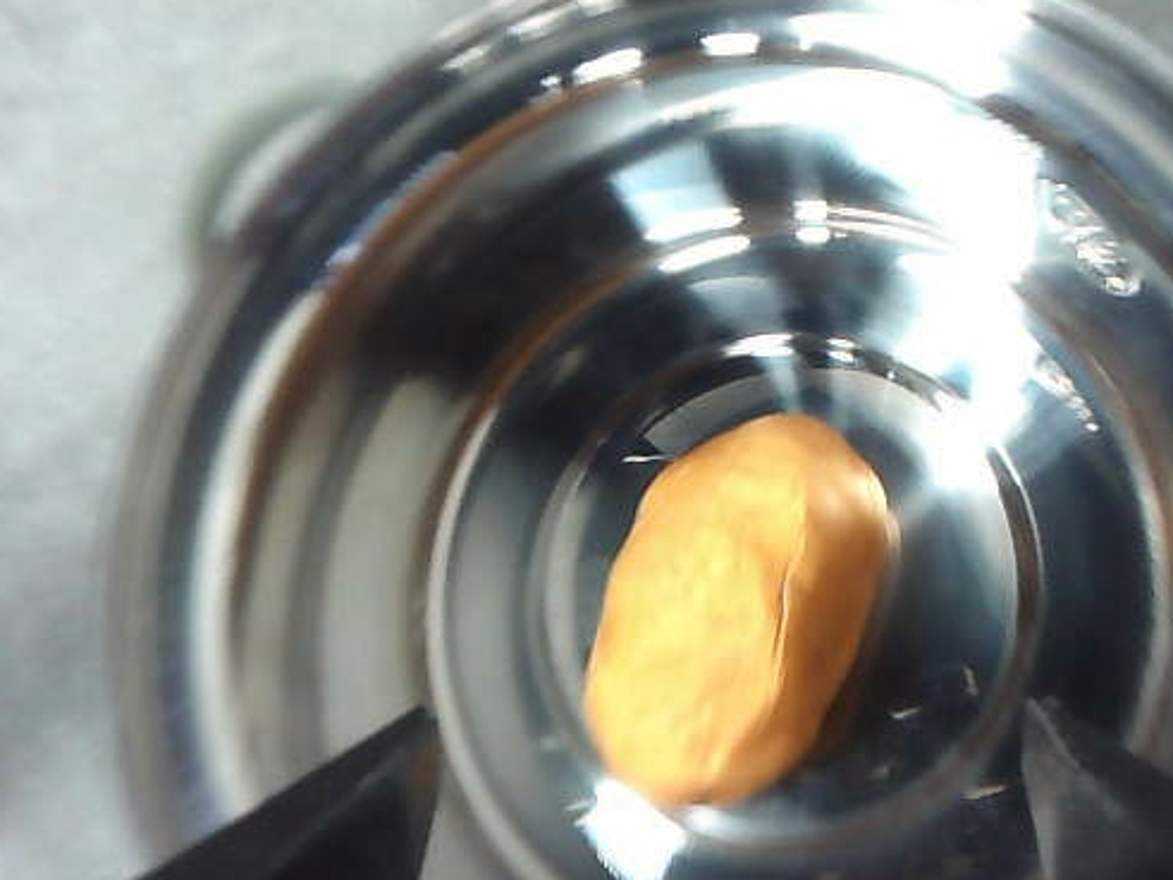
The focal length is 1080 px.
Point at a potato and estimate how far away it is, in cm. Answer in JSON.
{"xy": [751, 563], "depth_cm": 21.9}
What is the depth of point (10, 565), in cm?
39.2
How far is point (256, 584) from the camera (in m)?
0.238
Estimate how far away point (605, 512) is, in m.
0.299
